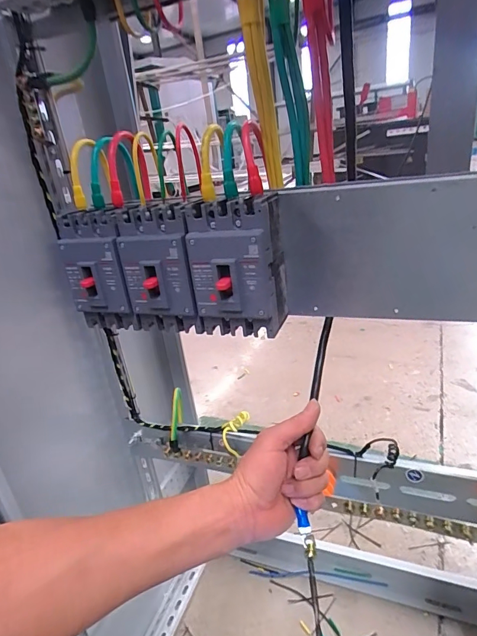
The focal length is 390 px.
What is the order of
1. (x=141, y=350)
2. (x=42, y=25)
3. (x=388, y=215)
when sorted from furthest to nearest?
(x=141, y=350) > (x=42, y=25) > (x=388, y=215)

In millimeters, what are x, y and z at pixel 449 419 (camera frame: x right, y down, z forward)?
(618, 297, 1153)

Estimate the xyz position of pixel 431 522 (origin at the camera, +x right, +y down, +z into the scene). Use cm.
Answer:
(20.8, 22.0, 42.3)

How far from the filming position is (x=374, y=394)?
128.2cm

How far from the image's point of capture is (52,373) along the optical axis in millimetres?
562

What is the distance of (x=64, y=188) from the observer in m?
0.47

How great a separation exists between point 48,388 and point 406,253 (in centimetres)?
50.2

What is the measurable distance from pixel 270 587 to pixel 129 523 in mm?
590

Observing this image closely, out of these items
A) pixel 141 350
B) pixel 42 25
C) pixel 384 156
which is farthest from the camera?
pixel 141 350

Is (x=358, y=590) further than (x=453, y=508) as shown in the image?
Yes

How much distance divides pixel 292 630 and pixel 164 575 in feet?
1.72

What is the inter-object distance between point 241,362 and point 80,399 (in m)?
1.01

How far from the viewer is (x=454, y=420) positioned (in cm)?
114.9

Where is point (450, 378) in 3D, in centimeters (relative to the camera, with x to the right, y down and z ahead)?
(71.4, 20.2, 132.5)

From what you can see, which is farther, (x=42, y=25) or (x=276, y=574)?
(x=276, y=574)

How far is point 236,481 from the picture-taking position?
373 millimetres

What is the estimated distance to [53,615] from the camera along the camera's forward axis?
11.19 inches

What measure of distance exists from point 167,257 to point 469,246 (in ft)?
0.90

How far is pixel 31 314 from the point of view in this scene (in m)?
0.53

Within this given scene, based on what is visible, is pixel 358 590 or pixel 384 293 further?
pixel 358 590

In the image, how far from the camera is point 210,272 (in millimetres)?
365

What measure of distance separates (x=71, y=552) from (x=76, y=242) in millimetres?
283

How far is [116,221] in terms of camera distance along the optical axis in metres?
0.39
